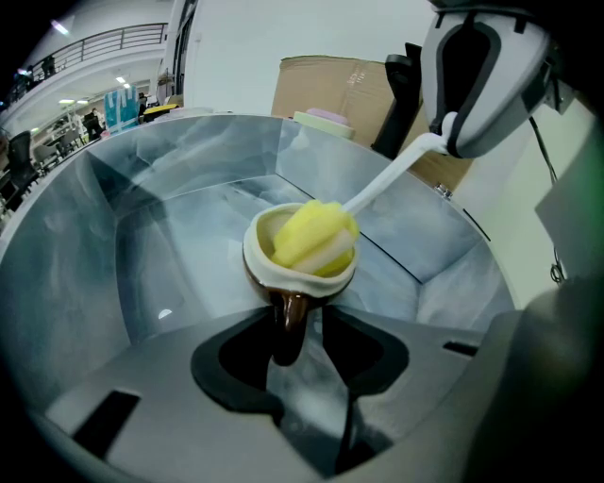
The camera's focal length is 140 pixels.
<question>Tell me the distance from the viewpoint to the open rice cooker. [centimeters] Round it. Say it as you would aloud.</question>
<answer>open rice cooker not visible</answer>
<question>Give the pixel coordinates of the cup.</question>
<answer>(283, 273)</answer>
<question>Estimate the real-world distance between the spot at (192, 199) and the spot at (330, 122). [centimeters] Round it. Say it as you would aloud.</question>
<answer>twenty-seven centimetres</answer>
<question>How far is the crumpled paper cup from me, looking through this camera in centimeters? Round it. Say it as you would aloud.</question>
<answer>not in view</answer>
